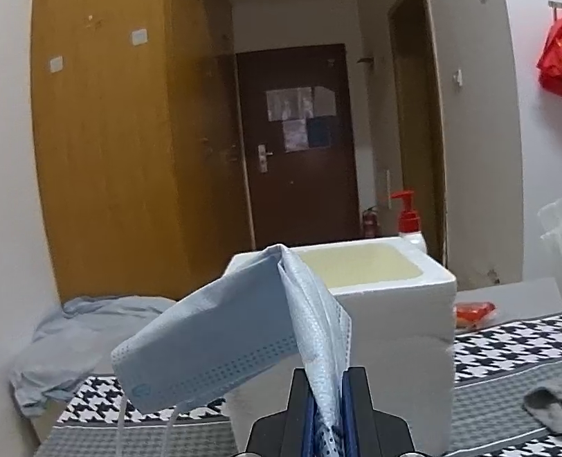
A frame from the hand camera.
Compute the depth difference, point (439, 244) minus point (16, 254).
a. 1.4m b. 0.8m c. 0.4m
a
depth of point (100, 366)
a. 0.6m b. 0.3m
a
which one is more distant point (263, 355) or point (214, 251)
a. point (214, 251) b. point (263, 355)
a
how far away is point (363, 289) from the camera in this shot
No need to be exact.
0.3m
Estimate the camera's range to point (25, 123).
a. 1.4m b. 2.1m
a
How far from point (16, 254) is point (263, 355)?
a. 3.2m b. 0.3m c. 0.7m d. 1.5m
d
